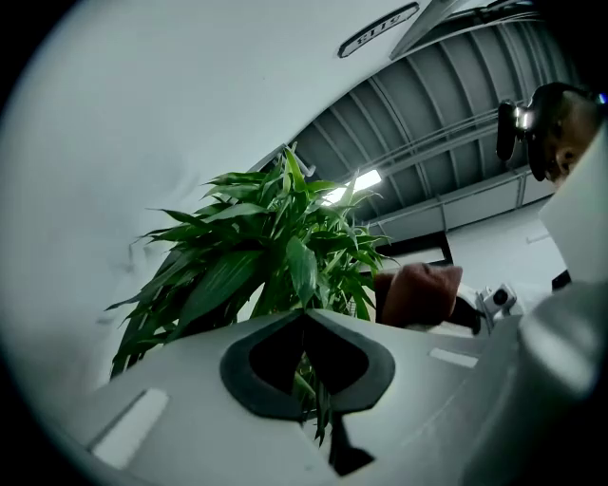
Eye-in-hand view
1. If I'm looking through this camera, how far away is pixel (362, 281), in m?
Approximately 0.312 m.
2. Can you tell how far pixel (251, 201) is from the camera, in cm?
Looks like 31.8 cm.
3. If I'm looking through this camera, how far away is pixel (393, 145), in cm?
Somewhere near 142.8 cm.
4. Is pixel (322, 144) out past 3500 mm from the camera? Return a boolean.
false
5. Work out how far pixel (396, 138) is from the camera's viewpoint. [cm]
It's about 134.5 cm away.
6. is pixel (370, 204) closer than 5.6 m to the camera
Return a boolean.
true
